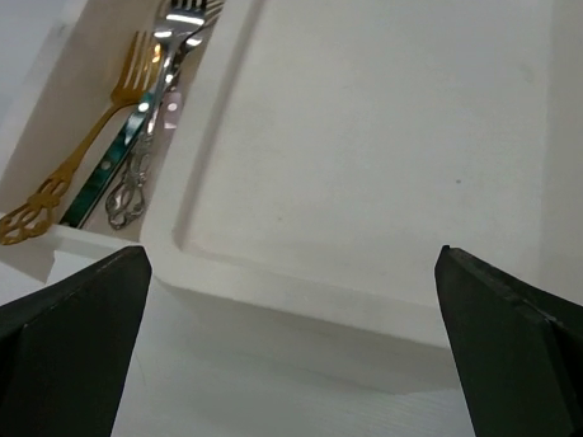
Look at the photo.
Sideways adjustment for the ornate silver handle located at 132,189? (Unit: inches) No need to be exact.
My estimate is 4 inches left.
Left of the end effector or right of it, where's the gold fork located at 46,197?
My answer: left.
How far must the jaws travel forward to reach the level of the ornate silver handle located at 132,189? (Unit: inches) No need to be exact.
About 5 inches, forward only.
